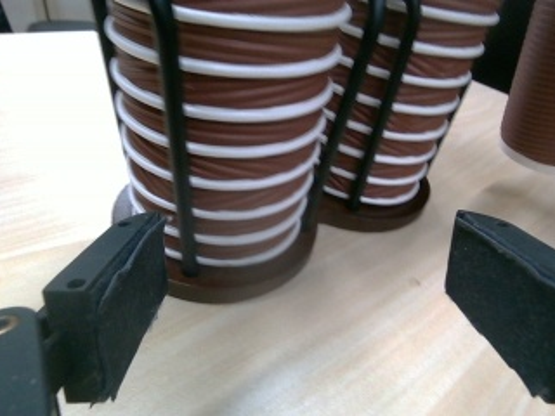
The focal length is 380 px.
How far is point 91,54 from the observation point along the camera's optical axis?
0.380m

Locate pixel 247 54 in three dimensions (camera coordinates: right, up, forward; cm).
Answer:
(-0.9, 4.6, 11.3)

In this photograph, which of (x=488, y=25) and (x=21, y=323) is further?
(x=488, y=25)

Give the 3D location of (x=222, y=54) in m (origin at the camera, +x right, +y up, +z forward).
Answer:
(-0.016, 0.046, 0.111)

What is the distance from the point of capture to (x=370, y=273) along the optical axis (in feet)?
0.650

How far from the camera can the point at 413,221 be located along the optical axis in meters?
0.233

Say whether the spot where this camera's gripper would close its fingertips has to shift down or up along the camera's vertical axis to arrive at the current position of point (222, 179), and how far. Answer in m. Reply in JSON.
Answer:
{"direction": "up", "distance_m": 0.018}

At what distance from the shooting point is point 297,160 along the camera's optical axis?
0.151m

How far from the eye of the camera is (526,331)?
0.240 feet

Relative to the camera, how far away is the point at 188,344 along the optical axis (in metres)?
0.151

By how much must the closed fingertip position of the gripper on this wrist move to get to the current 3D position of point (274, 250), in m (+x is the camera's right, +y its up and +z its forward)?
(-0.008, -0.012, 0.062)

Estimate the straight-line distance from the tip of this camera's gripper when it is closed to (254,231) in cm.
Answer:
4.9

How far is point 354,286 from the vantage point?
0.621 ft

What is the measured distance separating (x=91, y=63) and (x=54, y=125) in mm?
130

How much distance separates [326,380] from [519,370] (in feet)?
0.285

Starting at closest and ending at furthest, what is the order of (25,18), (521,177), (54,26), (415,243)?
(415,243) < (521,177) < (54,26) < (25,18)

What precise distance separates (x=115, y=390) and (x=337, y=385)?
0.331 ft

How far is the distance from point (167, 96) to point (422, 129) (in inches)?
5.40

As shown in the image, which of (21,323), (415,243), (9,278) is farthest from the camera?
(415,243)

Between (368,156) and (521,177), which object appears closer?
(368,156)

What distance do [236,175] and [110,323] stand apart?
0.080m

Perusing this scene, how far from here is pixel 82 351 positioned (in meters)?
0.065

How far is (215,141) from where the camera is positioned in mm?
129

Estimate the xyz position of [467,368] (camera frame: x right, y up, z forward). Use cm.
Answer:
(8.2, -6.9, 16.3)

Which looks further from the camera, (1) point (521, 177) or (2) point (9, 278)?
(1) point (521, 177)

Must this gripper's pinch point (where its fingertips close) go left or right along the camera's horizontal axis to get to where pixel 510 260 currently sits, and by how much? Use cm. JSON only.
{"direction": "right", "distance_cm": 4.0}

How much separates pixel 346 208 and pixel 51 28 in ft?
4.032
